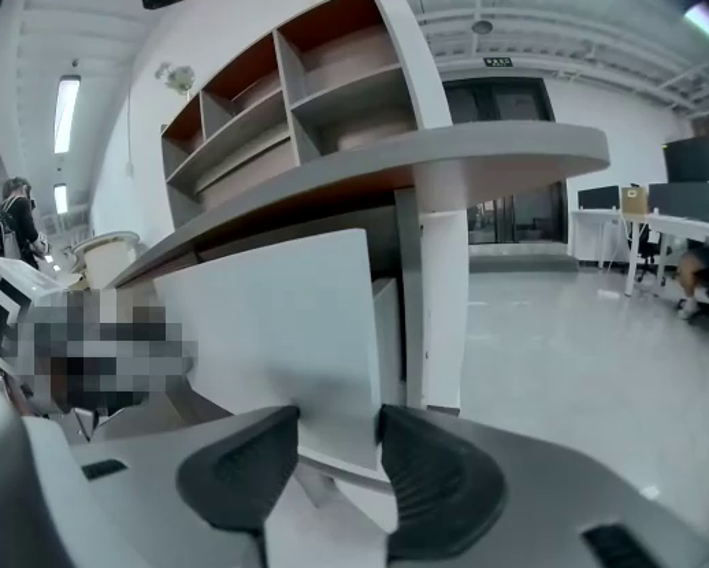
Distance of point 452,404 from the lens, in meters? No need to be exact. 0.66 meters
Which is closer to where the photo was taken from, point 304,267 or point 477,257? point 304,267
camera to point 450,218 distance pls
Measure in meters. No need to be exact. 0.48 meters
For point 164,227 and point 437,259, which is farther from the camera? point 164,227
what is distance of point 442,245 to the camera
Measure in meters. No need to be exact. 0.50 meters
